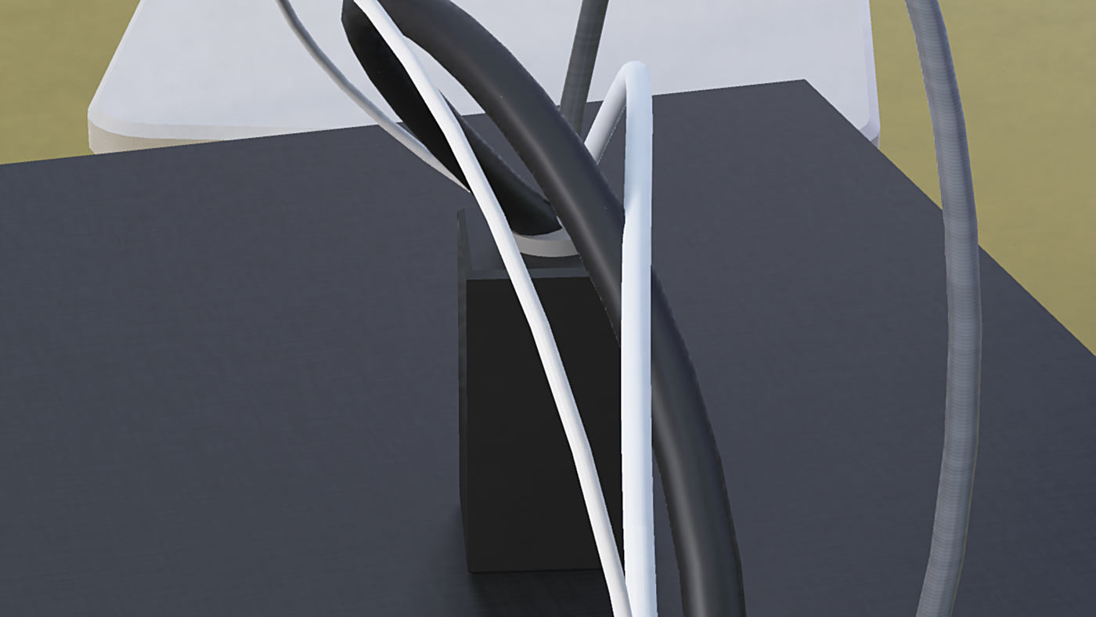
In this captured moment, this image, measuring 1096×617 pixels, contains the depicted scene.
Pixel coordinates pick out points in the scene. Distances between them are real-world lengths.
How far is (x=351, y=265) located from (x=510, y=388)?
24.5 centimetres

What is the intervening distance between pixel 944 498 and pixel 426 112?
250mm

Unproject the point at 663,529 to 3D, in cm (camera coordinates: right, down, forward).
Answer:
(3.5, 6.8, 106.1)

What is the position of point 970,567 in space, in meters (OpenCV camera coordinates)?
(0.127, 0.078, 1.040)

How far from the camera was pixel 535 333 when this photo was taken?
649 millimetres

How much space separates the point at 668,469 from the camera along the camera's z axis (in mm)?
718

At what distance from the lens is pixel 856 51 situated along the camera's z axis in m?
2.003

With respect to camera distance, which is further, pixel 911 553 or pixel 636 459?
pixel 911 553

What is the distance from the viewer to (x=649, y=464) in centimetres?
69.6

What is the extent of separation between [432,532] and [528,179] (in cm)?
28.5

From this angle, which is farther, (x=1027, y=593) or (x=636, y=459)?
(x=1027, y=593)

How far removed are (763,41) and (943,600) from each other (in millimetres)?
1302

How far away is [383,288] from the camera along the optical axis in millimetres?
1225

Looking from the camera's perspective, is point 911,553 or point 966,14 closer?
point 911,553

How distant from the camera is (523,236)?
39.51 inches

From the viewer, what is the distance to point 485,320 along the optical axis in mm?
999

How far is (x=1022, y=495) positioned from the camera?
108.3 cm

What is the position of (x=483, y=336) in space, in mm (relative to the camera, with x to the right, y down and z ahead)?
(-19, 8, 1001)

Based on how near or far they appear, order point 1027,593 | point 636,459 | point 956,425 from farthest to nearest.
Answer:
1. point 1027,593
2. point 956,425
3. point 636,459

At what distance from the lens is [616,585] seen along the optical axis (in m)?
0.651

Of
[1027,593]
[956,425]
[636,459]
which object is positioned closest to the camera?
[636,459]

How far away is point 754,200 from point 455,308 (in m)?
0.148

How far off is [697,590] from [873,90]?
49.89 inches
